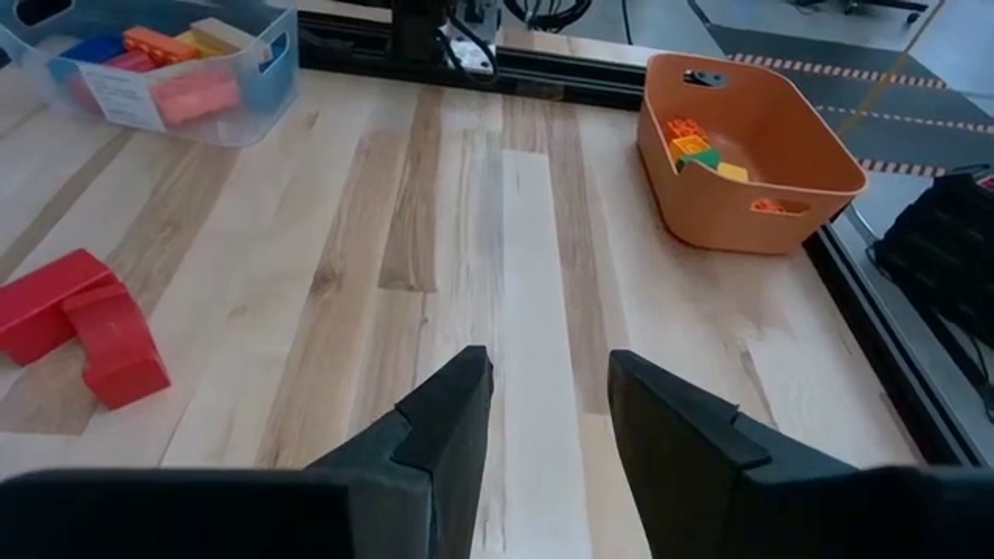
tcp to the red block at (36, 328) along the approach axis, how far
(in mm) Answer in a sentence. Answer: Measured along the approach axis, the fingertips are short of the red block at (36, 328) by 146 mm.
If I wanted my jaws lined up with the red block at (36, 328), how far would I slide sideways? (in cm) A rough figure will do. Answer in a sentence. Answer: To line the gripper up with the red block at (36, 328), it needs to move 26 cm left.
